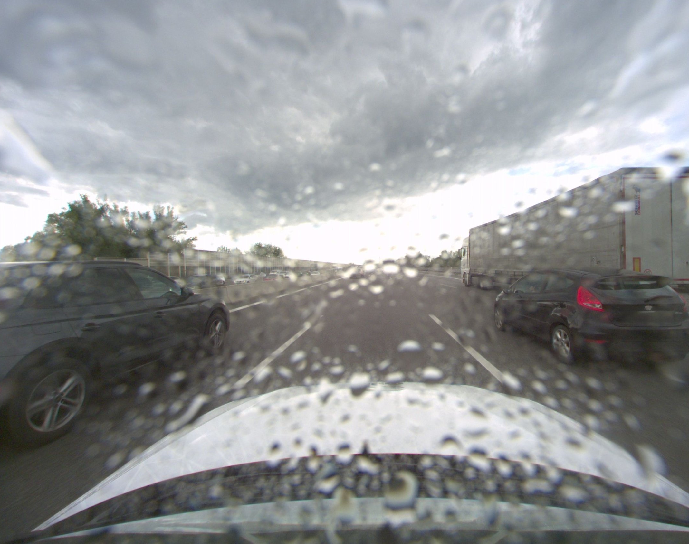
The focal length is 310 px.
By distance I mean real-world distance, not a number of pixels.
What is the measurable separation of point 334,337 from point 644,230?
777 cm

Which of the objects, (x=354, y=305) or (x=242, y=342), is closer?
(x=242, y=342)

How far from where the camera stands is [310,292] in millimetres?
20919

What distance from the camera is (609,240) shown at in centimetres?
797

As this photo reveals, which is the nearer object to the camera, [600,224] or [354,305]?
[600,224]

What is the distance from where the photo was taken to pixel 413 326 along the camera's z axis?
808 cm

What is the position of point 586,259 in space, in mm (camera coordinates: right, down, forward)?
(7465, -365, 8955)

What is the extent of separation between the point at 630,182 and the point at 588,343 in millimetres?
5899

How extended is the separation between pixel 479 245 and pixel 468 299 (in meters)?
6.52

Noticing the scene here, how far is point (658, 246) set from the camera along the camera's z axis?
6.52 metres

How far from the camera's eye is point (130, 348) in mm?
4052

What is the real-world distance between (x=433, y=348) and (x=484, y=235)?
47.2 feet

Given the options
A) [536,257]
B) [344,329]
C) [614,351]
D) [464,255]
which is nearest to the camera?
[614,351]

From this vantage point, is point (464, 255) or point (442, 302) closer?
point (442, 302)

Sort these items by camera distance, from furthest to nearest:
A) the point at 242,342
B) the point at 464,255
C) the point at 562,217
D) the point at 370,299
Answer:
the point at 464,255
the point at 370,299
the point at 562,217
the point at 242,342

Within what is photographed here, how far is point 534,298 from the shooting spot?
518cm

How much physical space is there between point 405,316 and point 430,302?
3958mm

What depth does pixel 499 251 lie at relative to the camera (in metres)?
15.8

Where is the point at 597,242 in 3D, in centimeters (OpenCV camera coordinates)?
(740, -83, 845)

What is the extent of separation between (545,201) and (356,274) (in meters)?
29.6

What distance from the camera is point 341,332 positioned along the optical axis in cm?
761

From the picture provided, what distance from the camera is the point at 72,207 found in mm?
62483

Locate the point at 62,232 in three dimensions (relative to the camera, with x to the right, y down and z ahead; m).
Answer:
(-57.48, -8.02, 69.90)
